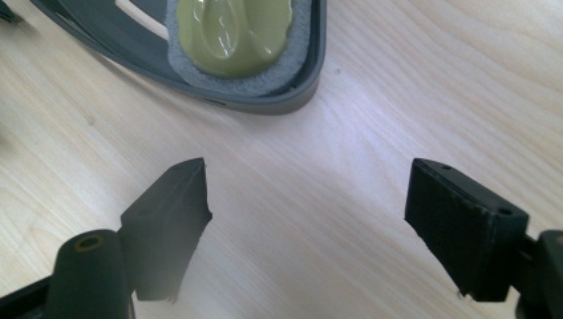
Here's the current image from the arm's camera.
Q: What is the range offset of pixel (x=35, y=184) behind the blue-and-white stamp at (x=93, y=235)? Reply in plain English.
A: I don't see a blue-and-white stamp.
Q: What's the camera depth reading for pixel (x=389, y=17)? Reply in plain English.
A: In camera coordinates, pixel (x=389, y=17) has a depth of 17.6 cm.
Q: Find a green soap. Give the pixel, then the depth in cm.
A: (x=231, y=31), 13.8 cm
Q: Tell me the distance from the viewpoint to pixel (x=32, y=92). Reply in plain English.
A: Pixel (x=32, y=92) lies at roughly 19.1 cm from the camera.
